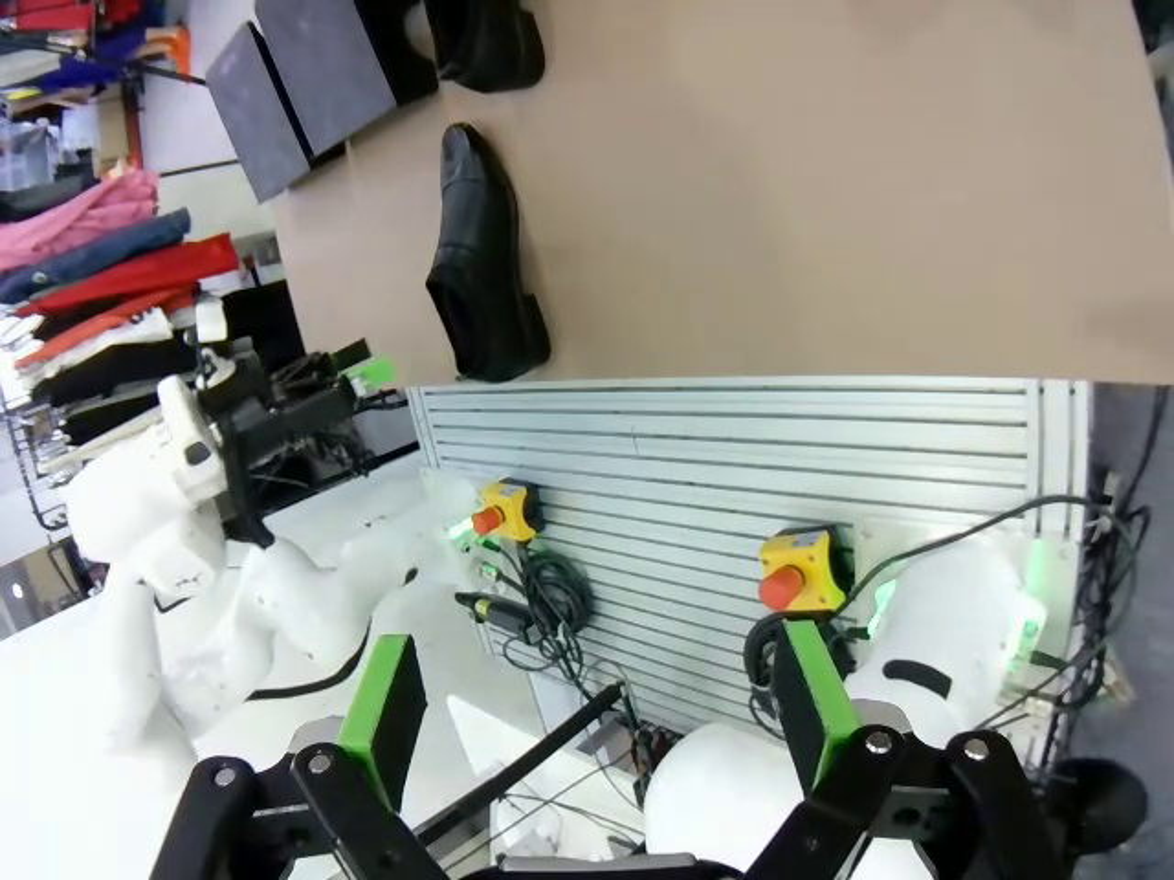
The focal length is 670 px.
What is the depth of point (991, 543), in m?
0.554
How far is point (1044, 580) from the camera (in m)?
0.519
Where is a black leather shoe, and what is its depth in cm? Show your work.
Location: (496, 325)
Endpoints: (433, 263), (517, 243)
Span in the image = sqrt((517 - 433)^2 + (263 - 243)^2) = 86 px
True span ≈ 8.8 cm
Distance = focal length * true span / span in the image = 670 * 8.8 / 86 = 68.6 cm
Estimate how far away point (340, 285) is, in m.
0.953
